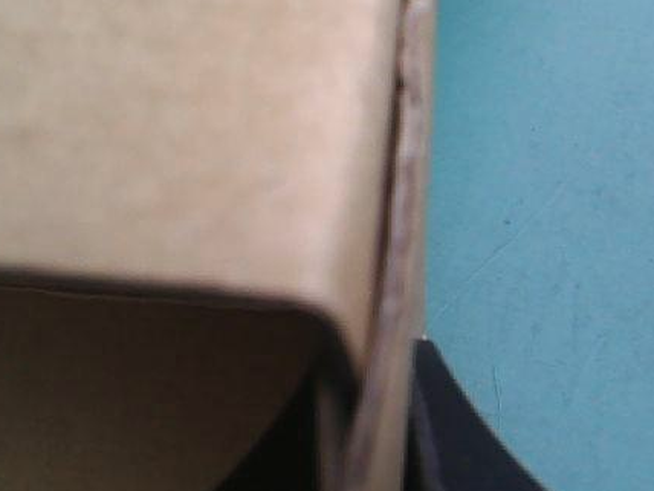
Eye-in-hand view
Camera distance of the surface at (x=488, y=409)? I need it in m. roughly 0.227 m
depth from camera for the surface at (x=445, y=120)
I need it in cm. roughly 26.8 cm
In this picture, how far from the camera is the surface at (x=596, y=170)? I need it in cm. roughly 25.5 cm
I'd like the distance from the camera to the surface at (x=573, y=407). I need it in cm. roughly 22.5 cm
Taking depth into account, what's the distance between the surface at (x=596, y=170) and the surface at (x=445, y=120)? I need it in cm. roughly 5.5 cm
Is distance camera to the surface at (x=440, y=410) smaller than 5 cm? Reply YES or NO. NO
